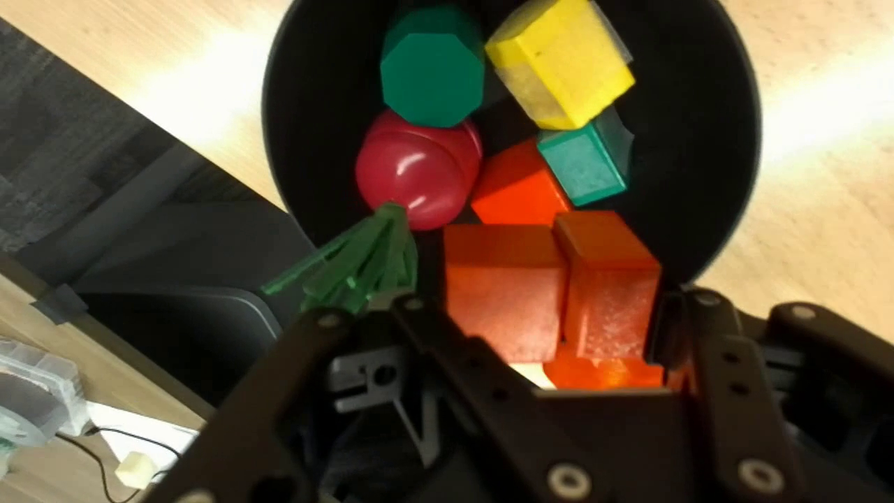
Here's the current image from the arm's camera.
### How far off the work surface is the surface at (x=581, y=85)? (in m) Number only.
0.044

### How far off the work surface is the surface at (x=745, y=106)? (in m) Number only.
0.058

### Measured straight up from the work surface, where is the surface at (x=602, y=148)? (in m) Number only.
0.045

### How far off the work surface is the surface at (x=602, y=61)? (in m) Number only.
0.037

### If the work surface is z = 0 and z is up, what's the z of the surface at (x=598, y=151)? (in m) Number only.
0.045

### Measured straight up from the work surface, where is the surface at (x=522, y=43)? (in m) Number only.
0.050

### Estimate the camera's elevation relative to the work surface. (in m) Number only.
0.229

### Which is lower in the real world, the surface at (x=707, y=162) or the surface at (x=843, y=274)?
surface at (x=843, y=274)

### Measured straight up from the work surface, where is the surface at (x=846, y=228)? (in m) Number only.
0.000

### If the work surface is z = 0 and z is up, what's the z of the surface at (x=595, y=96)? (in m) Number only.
0.043

